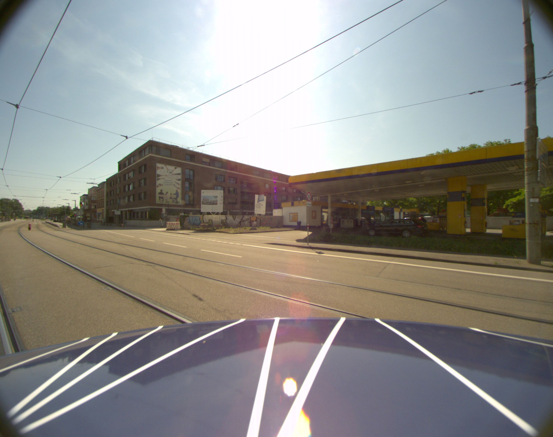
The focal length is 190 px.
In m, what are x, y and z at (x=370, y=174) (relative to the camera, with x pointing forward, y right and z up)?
(14.33, 6.87, 3.42)

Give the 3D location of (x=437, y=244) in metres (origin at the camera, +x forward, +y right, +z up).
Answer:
(10.33, 8.49, -1.28)

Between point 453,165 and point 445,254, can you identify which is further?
point 453,165

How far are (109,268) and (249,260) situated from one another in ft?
15.5

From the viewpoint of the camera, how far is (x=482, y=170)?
499 inches

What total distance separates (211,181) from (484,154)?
154ft

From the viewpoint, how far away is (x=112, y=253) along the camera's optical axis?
9.13 meters

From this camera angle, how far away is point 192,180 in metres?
45.1

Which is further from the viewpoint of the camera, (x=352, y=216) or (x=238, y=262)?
(x=352, y=216)

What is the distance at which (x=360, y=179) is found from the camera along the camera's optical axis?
16149mm

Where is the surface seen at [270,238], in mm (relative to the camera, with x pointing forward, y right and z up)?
(17219, -624, -1608)

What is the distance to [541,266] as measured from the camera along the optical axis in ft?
22.3

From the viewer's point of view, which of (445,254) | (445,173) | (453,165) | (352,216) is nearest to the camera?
(445,254)

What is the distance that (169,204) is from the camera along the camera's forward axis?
41350 millimetres

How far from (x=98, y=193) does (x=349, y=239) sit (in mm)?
96120

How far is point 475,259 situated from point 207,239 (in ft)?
54.6

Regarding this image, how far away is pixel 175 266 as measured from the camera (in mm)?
6886

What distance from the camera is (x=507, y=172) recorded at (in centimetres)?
1297

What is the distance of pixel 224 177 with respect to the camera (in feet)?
167

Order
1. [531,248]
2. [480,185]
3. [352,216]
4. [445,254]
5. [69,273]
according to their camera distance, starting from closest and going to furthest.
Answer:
[69,273] → [531,248] → [445,254] → [480,185] → [352,216]

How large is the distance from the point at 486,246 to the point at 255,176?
53512 millimetres

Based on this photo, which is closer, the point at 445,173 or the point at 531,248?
the point at 531,248

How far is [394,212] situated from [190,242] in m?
38.6
